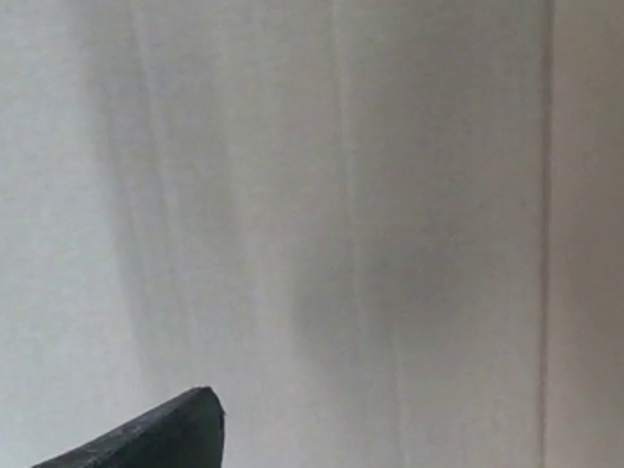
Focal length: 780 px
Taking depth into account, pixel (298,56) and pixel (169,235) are 5 cm apart.
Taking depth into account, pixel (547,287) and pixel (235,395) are 7 cm apart.
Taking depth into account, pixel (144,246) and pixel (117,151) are 2 cm apart.
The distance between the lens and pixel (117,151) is 16 cm.
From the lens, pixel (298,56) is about 15 cm away.
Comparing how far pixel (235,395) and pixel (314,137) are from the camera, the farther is pixel (235,395).
